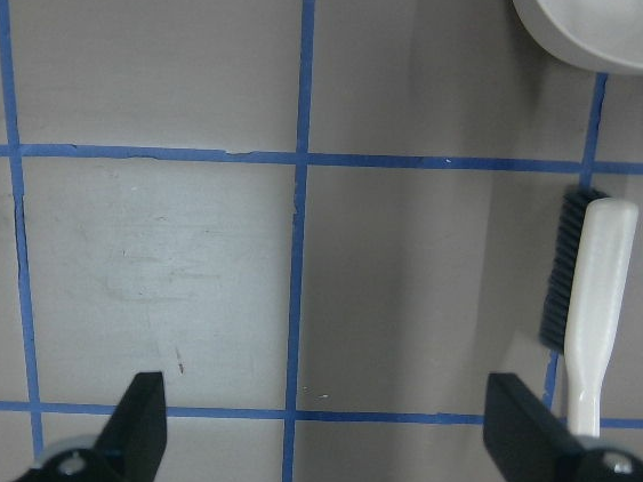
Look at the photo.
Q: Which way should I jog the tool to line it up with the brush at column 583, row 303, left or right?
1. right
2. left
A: 1
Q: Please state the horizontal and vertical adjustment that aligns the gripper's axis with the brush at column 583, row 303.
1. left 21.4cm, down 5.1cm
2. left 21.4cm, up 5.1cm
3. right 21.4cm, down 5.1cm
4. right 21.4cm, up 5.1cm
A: 3
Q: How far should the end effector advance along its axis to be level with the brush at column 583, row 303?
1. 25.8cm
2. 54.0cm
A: 1
